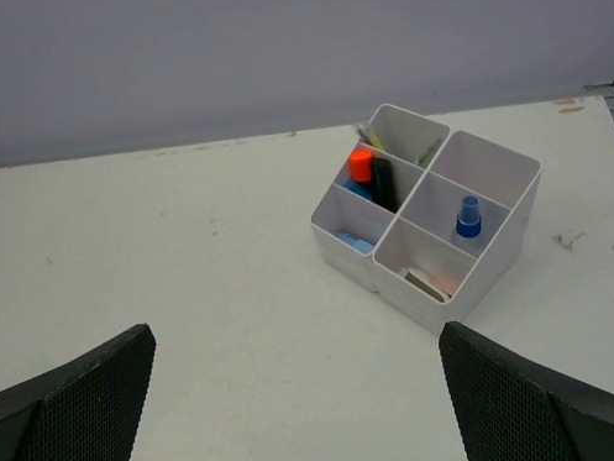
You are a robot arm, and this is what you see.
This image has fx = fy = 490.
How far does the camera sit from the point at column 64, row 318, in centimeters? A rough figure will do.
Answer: It's roughly 63 cm from the lens.
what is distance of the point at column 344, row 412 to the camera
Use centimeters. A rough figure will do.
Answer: Its depth is about 47 cm.
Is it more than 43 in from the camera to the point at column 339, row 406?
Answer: No.
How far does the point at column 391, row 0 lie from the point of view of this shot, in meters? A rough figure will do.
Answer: I'd estimate 0.66 m.
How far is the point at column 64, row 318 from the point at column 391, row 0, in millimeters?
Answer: I get 603 mm.
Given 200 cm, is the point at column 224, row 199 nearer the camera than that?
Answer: Yes.
